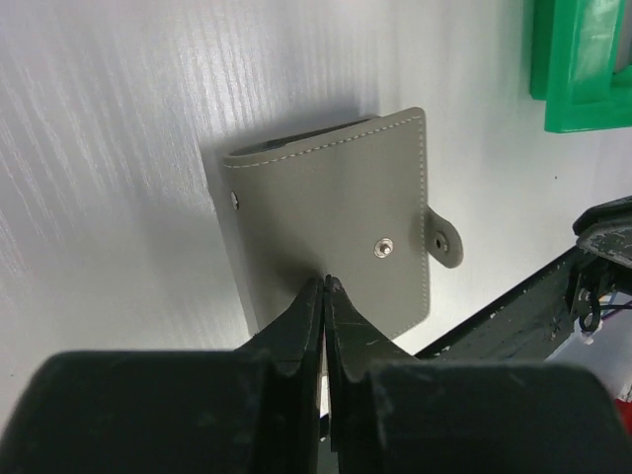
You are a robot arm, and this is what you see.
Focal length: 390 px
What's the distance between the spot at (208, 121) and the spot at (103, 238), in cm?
Roughly 5 centimetres.

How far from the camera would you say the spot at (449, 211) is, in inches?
Roughly 9 inches.

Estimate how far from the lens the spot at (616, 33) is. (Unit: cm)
Roughly 18 centimetres.

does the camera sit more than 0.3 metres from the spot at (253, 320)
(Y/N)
N.

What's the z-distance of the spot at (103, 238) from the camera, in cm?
Roughly 12 centimetres.

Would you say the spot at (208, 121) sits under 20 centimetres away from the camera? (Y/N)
Y.

